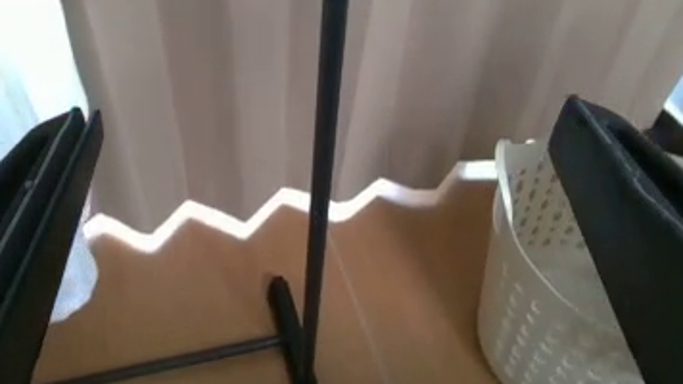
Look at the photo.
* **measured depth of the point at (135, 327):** 111.0 cm
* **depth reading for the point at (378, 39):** 104.8 cm
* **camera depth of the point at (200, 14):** 92.1 cm
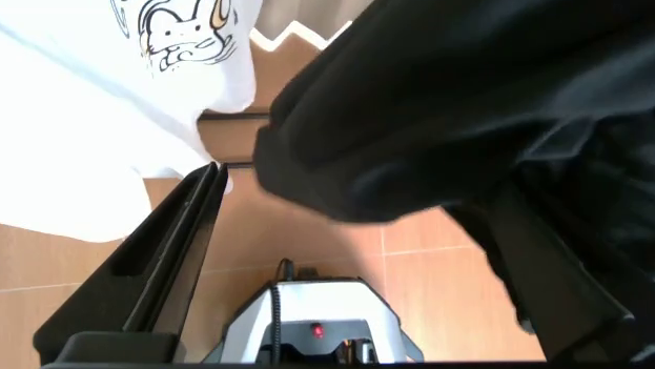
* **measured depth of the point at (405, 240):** 122.4 cm
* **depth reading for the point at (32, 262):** 96.9 cm
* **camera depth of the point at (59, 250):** 98.6 cm
